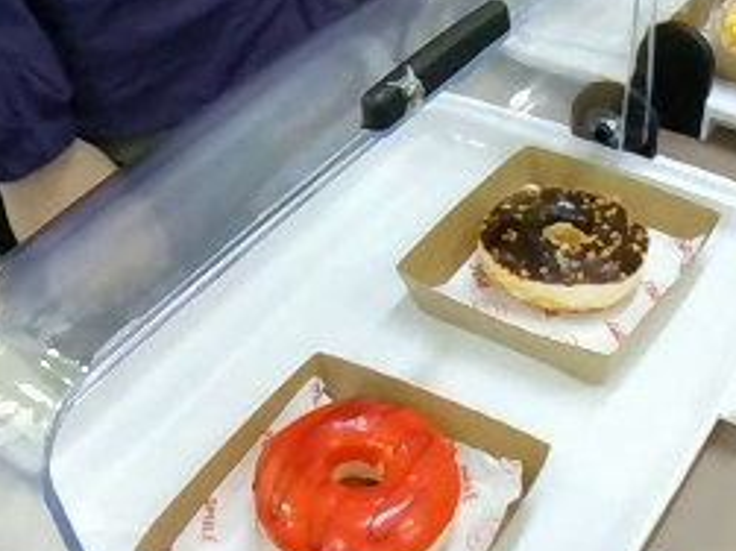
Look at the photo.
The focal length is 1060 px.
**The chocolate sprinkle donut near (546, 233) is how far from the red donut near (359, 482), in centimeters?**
19.7cm

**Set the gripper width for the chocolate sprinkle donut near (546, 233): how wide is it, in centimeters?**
9.4cm

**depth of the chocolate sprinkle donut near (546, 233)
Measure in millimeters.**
578mm

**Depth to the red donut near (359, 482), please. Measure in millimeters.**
467mm

